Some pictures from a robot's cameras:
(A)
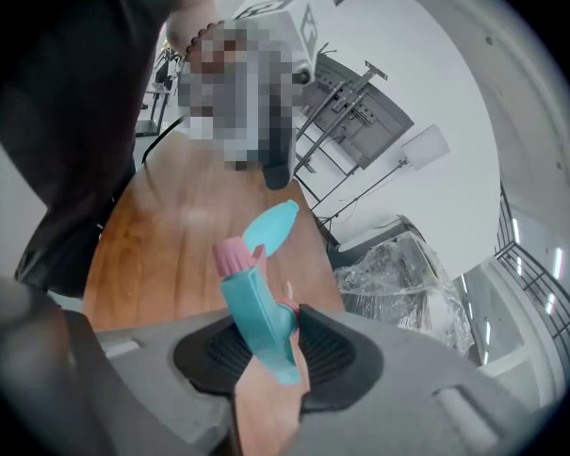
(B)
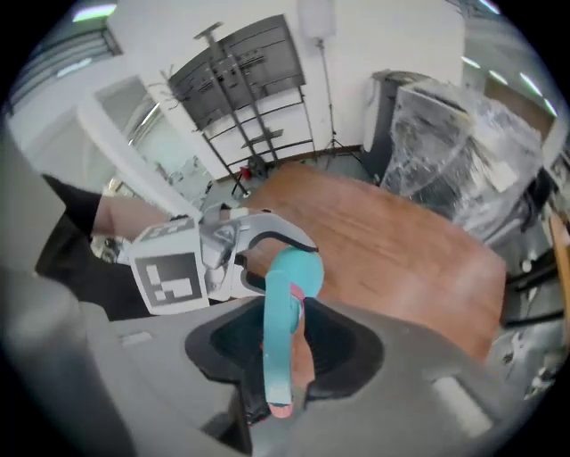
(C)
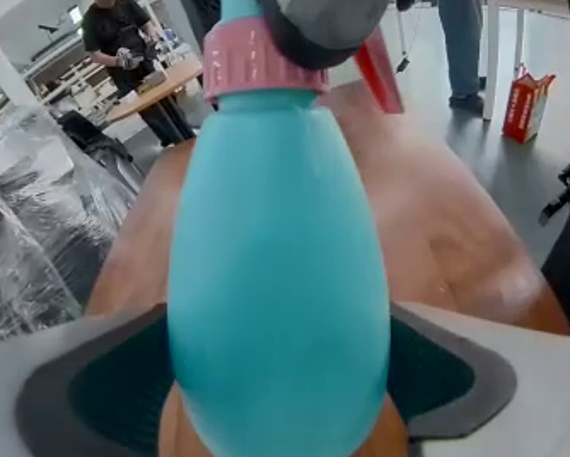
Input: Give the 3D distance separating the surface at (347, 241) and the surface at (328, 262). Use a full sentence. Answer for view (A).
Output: The segment joining the surface at (347, 241) and the surface at (328, 262) has a length of 125.2 centimetres.
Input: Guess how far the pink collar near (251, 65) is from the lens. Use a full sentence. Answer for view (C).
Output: The photo places the pink collar near (251, 65) at a depth of 4.6 centimetres.
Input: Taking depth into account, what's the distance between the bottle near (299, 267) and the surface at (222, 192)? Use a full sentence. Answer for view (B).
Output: The straight-line distance between the bottle near (299, 267) and the surface at (222, 192) is 222.7 centimetres.
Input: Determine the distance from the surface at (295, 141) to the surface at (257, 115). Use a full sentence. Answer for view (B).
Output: A straight line from the surface at (295, 141) to the surface at (257, 115) would be 52.9 centimetres long.
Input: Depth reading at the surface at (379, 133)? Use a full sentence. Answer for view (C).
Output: Along the camera's viewing axis, the surface at (379, 133) is 37.8 centimetres out.
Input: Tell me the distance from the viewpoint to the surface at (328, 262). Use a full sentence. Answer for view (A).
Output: Looking through the camera, the surface at (328, 262) is about 46.0 centimetres away.
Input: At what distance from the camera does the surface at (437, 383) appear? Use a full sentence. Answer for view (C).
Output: The distance between the lens and the surface at (437, 383) is 5.5 centimetres.
